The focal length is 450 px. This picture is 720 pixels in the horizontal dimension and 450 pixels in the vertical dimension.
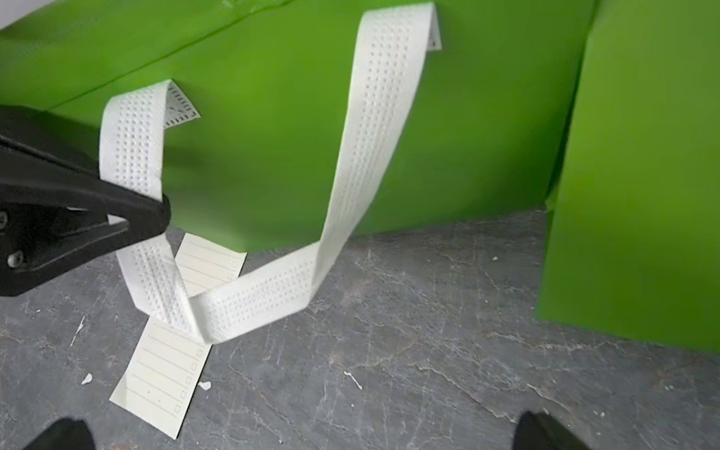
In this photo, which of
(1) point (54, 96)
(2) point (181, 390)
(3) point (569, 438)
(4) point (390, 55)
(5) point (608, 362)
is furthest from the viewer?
(2) point (181, 390)

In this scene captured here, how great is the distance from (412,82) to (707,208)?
0.12 meters

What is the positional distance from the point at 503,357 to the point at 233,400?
0.19 metres

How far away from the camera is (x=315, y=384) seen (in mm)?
324

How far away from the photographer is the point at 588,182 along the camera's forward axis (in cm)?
19.3

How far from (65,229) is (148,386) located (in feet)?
0.67

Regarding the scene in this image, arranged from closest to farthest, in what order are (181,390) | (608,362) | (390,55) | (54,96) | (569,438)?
1. (569,438)
2. (390,55)
3. (54,96)
4. (608,362)
5. (181,390)

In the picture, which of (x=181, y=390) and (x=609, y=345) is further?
(x=181, y=390)

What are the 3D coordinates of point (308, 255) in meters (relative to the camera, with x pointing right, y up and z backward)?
(-0.024, -0.012, -0.198)

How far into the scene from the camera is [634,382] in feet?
0.93

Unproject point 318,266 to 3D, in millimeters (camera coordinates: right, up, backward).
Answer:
(-19, -16, -190)

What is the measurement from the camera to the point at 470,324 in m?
0.31

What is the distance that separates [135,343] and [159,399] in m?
0.05

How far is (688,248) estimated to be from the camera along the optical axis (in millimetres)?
201

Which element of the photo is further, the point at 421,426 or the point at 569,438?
the point at 421,426

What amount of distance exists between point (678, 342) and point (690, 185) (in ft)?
0.29

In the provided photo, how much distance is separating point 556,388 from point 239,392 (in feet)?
0.69

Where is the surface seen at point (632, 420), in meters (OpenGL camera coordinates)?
(0.145, -0.097, -0.278)

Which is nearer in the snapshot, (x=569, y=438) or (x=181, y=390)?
(x=569, y=438)

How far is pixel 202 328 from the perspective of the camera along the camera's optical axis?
21.2 cm

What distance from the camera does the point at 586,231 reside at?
0.21 metres

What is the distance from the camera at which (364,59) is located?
151 millimetres

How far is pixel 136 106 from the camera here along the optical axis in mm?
174
